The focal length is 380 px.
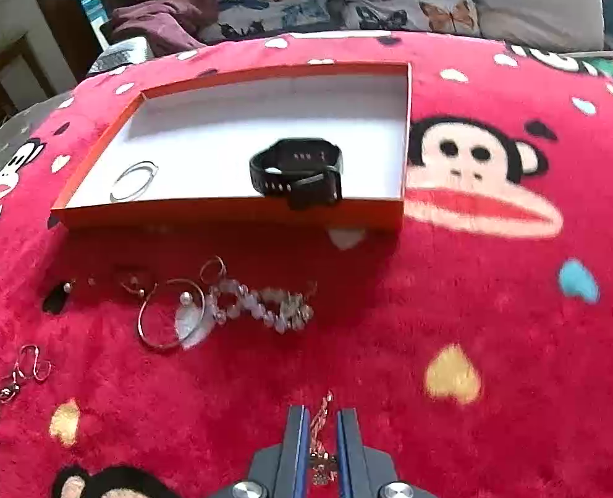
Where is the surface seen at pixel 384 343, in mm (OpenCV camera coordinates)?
(40, 49, 190)

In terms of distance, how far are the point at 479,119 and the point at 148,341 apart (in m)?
0.317

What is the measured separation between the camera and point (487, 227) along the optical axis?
22.7 cm

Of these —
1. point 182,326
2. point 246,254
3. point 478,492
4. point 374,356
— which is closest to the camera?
point 478,492

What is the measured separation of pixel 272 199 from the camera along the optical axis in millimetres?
229

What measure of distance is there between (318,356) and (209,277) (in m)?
0.090

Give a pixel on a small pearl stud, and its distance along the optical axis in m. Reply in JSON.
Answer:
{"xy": [68, 286], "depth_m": 0.259}

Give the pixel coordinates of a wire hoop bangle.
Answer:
(169,314)

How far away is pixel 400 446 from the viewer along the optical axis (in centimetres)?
15.5

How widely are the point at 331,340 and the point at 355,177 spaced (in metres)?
0.125

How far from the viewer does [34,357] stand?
225 mm

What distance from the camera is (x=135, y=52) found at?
1179 millimetres

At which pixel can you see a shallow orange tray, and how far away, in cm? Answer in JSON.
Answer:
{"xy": [225, 215], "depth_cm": 25.0}

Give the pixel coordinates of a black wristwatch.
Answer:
(297, 172)

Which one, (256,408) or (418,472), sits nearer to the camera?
(418,472)

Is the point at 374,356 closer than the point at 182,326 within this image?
Yes

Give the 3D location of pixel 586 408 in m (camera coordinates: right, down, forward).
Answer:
(0.147, 0.076, 0.146)

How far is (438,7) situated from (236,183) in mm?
1420

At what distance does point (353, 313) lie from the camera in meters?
0.204

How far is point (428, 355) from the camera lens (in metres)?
0.181

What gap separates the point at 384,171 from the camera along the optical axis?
0.267 metres

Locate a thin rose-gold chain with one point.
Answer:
(322, 460)

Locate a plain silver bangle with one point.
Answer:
(133, 180)
